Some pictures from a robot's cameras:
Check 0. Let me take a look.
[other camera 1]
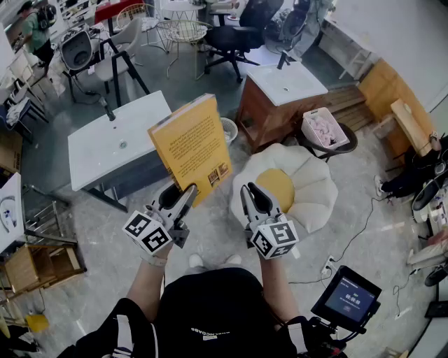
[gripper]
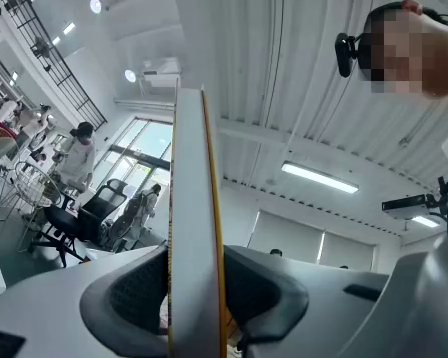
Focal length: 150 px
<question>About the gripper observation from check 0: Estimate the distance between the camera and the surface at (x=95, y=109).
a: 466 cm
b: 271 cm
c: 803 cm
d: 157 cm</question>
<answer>a</answer>
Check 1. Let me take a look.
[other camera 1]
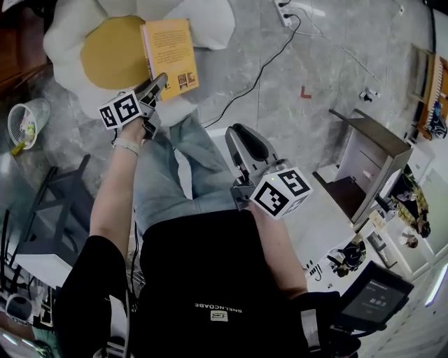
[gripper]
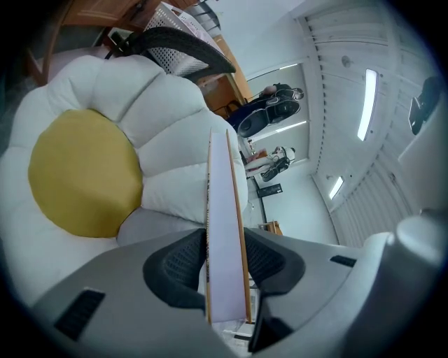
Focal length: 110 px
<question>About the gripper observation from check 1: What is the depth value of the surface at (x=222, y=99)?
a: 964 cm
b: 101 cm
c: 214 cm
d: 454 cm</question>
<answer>c</answer>
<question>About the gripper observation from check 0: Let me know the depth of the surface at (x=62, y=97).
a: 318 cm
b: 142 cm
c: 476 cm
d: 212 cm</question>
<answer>a</answer>
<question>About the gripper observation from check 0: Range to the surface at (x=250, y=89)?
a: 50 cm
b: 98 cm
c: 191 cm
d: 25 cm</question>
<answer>c</answer>
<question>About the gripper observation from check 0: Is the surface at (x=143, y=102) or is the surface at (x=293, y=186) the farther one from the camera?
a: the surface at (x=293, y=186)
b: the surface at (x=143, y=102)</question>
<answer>b</answer>
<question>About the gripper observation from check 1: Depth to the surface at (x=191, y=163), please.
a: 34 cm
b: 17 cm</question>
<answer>a</answer>
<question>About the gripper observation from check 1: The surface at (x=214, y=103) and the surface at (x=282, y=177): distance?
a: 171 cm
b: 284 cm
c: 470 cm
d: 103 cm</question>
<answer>c</answer>
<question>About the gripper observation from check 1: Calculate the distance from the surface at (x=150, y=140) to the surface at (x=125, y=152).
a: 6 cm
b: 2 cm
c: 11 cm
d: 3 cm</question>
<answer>c</answer>
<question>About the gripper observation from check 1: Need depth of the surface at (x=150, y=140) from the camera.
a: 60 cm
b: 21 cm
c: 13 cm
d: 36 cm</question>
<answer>d</answer>
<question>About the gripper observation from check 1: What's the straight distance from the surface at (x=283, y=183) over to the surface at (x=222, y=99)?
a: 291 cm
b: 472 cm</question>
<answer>b</answer>
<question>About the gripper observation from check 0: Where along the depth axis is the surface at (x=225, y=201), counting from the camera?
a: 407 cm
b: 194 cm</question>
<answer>a</answer>
